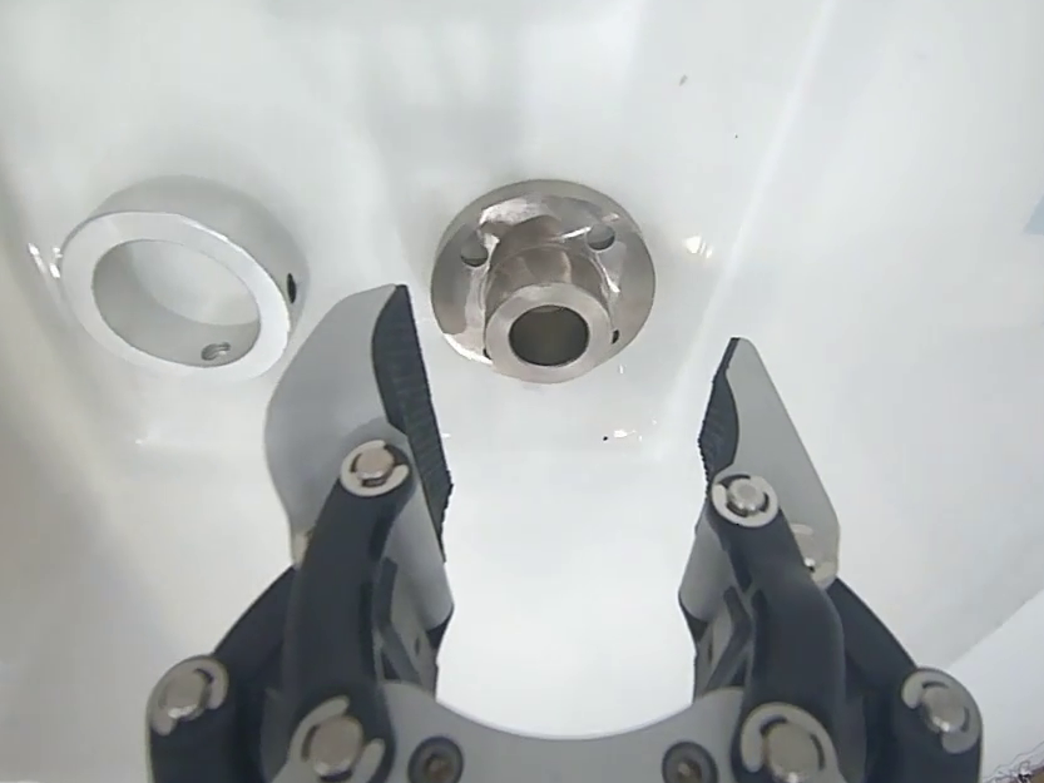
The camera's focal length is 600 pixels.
Query: How broad is the steel flanged hub?
Result: 55mm.
Query: how far away is the steel flanged hub from the camera in this shot
Result: 131mm.
